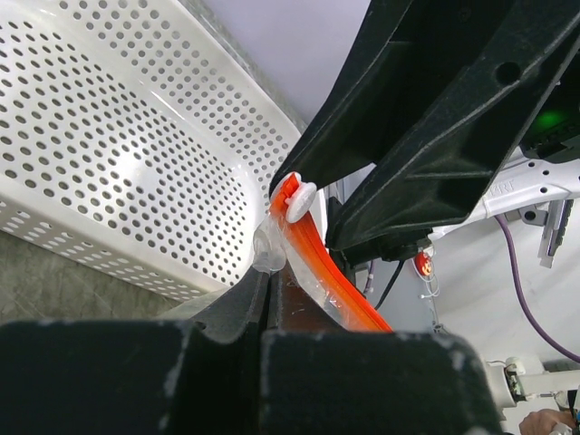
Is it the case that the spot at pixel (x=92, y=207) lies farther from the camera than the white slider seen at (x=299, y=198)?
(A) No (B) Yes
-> (B) Yes
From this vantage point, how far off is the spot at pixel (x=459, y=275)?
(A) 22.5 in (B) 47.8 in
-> (B) 47.8 in
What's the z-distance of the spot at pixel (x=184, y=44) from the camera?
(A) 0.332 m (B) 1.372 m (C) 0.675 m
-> (A) 0.332 m
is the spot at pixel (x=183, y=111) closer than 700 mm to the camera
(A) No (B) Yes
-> (B) Yes
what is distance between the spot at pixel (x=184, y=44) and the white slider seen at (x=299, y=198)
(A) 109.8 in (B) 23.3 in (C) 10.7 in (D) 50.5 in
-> (C) 10.7 in
